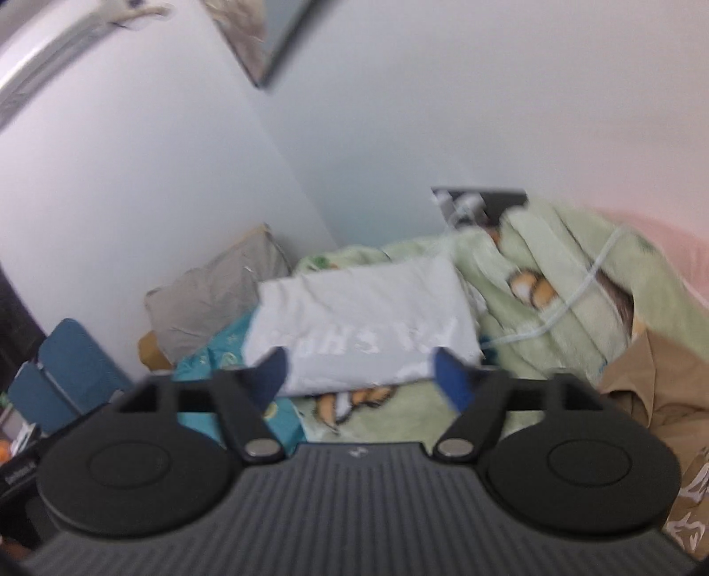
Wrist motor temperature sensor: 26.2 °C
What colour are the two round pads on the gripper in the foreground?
Black

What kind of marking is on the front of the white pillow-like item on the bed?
Faint large lettering

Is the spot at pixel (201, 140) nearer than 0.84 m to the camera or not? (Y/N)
N.

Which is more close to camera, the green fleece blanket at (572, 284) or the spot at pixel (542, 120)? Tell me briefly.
The green fleece blanket at (572, 284).

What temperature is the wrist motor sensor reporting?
The wrist motor sensor reports 26.2 °C.

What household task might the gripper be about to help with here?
Possibly tidying the bed

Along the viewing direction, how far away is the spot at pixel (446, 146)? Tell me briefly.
Roughly 0.610 m.

